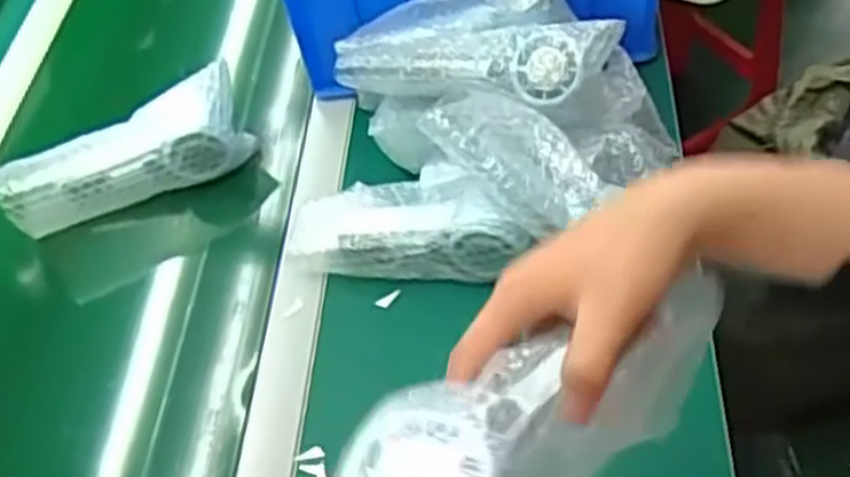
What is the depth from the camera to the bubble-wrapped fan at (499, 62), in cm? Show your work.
Edge pixels: (336, 76), (609, 58)
Actual size across the view ≈ 20.9 cm
Apparent size = √((609 - 336)² + (76 - 58)²) = 274 px
Focal length ≈ 880 px
Distance from the camera = focal length × actual size / apparent size = 880 × 20.9 / 274 = 67.1 cm
